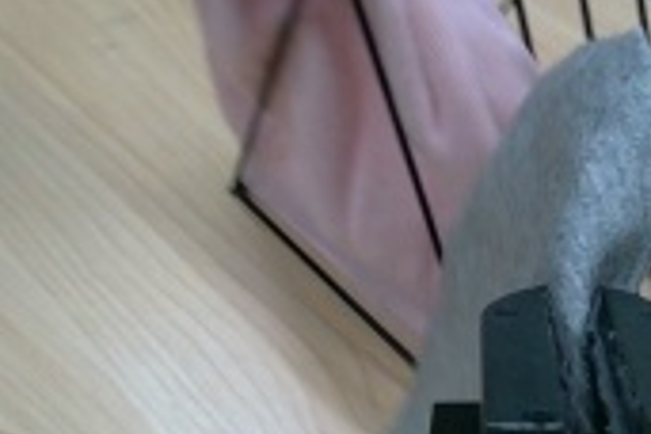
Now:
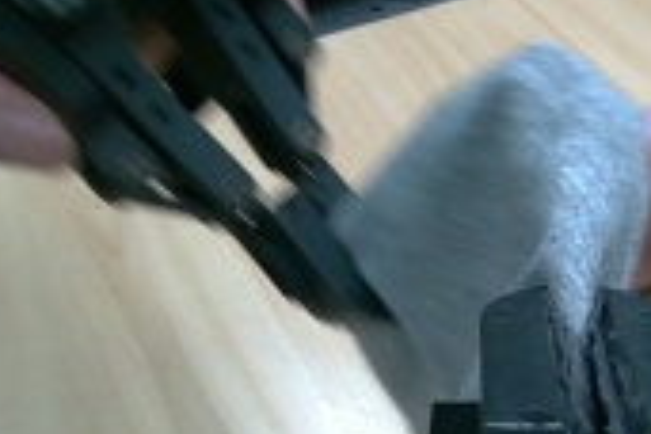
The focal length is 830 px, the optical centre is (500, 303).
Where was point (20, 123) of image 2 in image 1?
out of view
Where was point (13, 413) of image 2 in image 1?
out of view
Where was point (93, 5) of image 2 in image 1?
out of view
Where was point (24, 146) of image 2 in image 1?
out of view
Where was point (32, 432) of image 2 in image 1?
out of view
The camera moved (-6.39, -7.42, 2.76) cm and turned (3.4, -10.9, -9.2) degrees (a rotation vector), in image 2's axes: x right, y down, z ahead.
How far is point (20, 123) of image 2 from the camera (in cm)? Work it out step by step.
In image 1: out of view, so can't triangulate
Estimated depth: about 16.3 cm
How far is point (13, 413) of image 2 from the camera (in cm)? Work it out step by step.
In image 1: out of view, so can't triangulate
Estimated depth: about 37.7 cm
